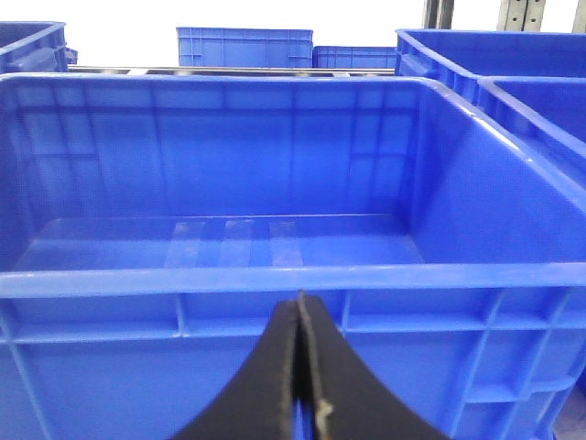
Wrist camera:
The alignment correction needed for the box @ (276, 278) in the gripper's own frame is 0.4 inches to the left and 0.8 inches down.
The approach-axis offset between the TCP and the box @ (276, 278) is 2.6 inches.
